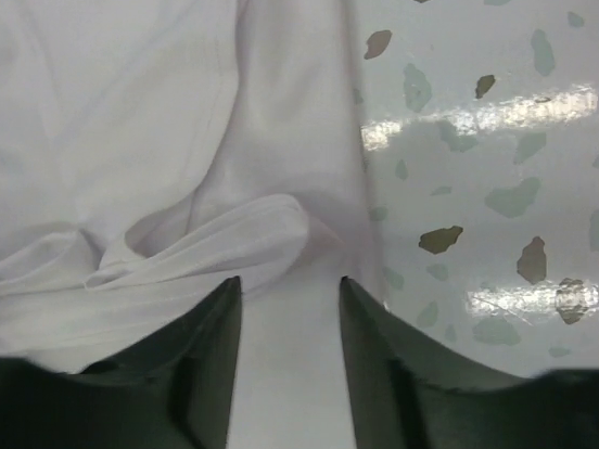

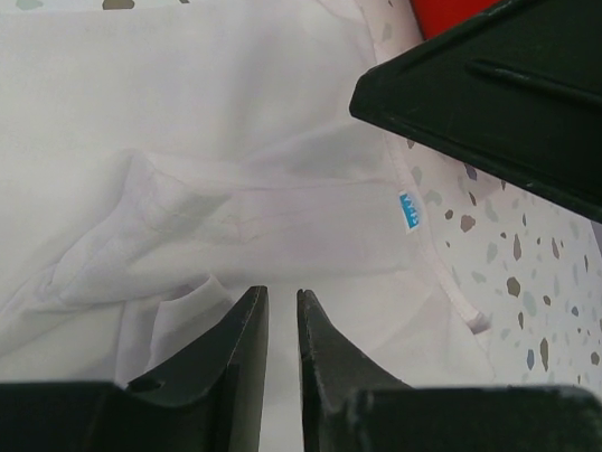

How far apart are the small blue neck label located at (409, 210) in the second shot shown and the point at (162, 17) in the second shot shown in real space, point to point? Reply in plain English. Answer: Between the small blue neck label located at (409, 210) in the second shot shown and the point at (162, 17) in the second shot shown, the distance is 6.5 inches.
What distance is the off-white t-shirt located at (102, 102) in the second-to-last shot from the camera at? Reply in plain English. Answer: The distance from the camera to the off-white t-shirt located at (102, 102) in the second-to-last shot is 8.9 inches.
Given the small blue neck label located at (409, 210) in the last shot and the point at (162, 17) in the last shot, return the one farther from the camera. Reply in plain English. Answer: Measured from the camera, the farther of the small blue neck label located at (409, 210) in the last shot and the point at (162, 17) in the last shot is the small blue neck label located at (409, 210) in the last shot.
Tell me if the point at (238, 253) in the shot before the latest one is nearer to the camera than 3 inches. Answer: No.
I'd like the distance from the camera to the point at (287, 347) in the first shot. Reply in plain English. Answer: The estimated depth of the point at (287, 347) in the first shot from the camera is 8.7 inches.
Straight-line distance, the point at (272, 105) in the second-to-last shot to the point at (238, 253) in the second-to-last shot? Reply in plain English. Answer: distance from the point at (272, 105) in the second-to-last shot to the point at (238, 253) in the second-to-last shot is roughly 2.8 inches
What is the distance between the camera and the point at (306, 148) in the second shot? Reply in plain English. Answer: Seen from the camera, the point at (306, 148) in the second shot lies at a depth of 8.3 inches.
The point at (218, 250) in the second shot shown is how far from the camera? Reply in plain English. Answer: From the lens, the point at (218, 250) in the second shot shown is about 6.9 inches away.
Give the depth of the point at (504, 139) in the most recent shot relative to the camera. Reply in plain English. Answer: The camera sees the point at (504, 139) in the most recent shot at a depth of 4.4 inches.
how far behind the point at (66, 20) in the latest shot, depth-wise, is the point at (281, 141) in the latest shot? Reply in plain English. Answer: Taking the point at (66, 20) in the latest shot as the reference, the point at (281, 141) in the latest shot is farther away by 1.6 inches.
